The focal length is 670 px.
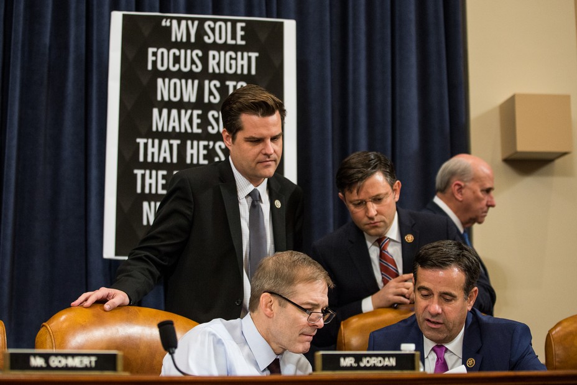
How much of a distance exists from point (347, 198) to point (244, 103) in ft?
2.11

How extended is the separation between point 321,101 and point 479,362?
1.97 m

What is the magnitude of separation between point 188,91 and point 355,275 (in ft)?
4.52

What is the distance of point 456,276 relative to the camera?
7.89ft

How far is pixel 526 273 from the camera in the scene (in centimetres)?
397

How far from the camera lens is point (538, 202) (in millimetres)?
4027

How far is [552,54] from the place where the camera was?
13.5 ft

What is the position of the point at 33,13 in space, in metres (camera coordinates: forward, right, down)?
(3.73, -1.42, -1.00)

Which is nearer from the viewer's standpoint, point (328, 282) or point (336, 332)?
point (328, 282)

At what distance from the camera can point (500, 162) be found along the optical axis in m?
4.02

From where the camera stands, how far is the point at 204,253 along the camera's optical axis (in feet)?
9.21

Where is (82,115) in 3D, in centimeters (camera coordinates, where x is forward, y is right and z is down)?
(372, -115, -43)

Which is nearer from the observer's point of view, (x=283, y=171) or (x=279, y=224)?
(x=279, y=224)

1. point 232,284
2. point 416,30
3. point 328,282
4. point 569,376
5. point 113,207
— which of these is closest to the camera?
point 569,376

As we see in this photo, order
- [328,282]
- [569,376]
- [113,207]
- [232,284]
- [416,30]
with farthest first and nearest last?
[416,30] → [113,207] → [232,284] → [328,282] → [569,376]

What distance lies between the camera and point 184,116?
3.56 metres

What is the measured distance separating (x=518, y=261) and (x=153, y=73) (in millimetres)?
2372

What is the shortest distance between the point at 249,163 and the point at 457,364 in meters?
1.13

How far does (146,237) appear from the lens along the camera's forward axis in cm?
271

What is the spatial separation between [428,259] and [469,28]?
217cm

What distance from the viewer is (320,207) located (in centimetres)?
379

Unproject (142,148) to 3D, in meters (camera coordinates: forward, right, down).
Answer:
(3.49, -0.76, -0.23)

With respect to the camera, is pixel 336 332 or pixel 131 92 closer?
pixel 336 332
